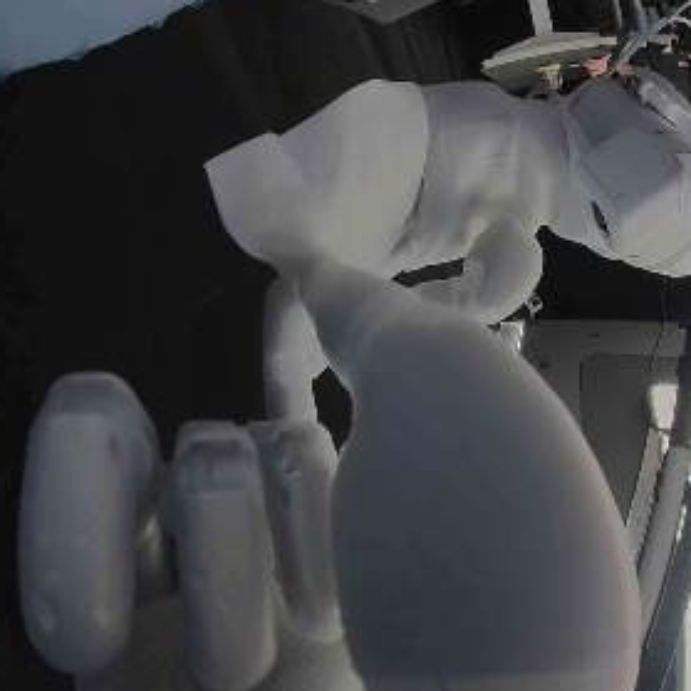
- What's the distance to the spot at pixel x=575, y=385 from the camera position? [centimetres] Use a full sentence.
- The spot at pixel x=575, y=385 sits 204.7 cm from the camera.
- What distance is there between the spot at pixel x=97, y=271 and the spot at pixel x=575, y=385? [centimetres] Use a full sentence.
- The vector from the spot at pixel x=97, y=271 to the spot at pixel x=575, y=385 has a length of 262.2 cm.
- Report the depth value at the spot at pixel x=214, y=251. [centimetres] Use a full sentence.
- Measured from the camera, the spot at pixel x=214, y=251 is 61.3 cm away.
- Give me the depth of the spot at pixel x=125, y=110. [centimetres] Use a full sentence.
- From the lens, the spot at pixel x=125, y=110 is about 45.2 cm away.
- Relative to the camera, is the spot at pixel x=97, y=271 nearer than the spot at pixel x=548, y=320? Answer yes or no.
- Yes.
